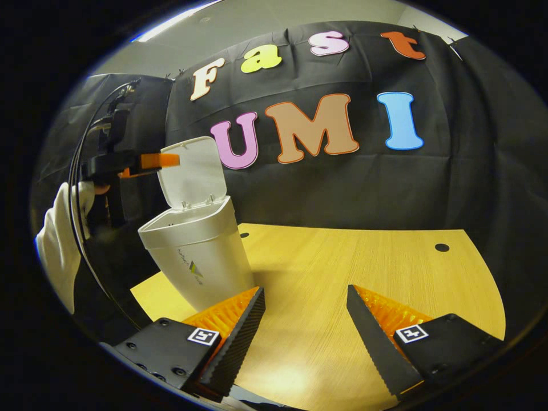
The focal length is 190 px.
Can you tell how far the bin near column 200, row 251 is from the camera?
About 11.9 in
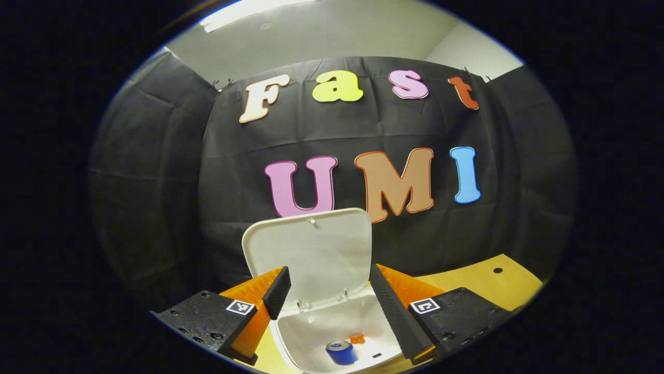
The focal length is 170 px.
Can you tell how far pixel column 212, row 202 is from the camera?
About 25.5 in
